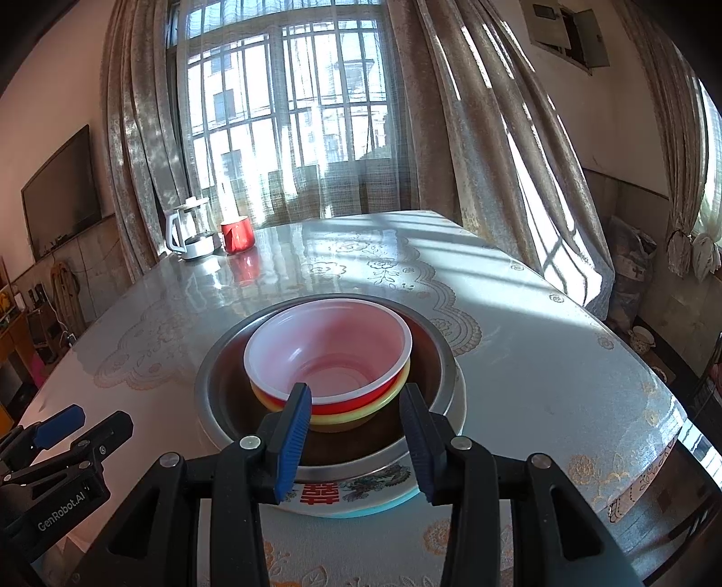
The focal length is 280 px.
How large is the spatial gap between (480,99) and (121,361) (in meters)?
1.253

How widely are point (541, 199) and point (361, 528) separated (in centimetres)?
124.5

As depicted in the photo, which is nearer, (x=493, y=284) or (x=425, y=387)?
(x=425, y=387)

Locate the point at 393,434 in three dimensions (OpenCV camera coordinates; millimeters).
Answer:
(26, 80, 176)

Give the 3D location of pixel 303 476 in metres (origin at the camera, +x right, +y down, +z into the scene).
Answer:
(-0.024, 0.076, 0.115)

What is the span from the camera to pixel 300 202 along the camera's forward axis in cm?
112.3

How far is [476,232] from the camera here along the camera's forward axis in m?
0.933

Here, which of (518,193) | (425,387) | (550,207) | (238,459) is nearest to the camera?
(238,459)

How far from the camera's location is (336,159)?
105.7cm

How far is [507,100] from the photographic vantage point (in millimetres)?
712

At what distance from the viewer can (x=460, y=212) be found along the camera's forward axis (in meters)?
1.022

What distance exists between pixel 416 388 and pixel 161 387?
0.309m

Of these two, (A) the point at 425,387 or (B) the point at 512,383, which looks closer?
(A) the point at 425,387

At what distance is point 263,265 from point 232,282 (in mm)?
90

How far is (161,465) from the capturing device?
0.059 metres

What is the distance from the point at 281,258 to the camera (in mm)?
603

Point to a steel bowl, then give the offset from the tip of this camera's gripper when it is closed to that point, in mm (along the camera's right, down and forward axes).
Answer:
(216,406), offset (-90, 22, 27)

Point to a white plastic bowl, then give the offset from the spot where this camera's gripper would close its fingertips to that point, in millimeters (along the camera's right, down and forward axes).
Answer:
[329,342], offset (-23, -13, 109)

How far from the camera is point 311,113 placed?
3.168ft
